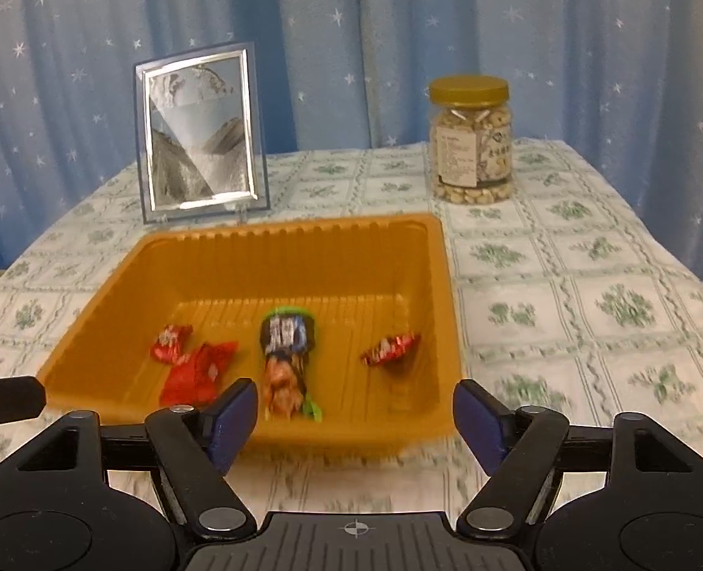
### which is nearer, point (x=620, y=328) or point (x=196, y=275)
point (x=620, y=328)

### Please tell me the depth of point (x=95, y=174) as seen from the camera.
around 0.867m

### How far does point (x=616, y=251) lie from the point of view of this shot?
around 0.392m

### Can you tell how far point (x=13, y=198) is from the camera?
around 0.942m

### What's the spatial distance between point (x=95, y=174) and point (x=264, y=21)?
around 0.495m

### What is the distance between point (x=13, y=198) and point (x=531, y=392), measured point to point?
around 1.243m

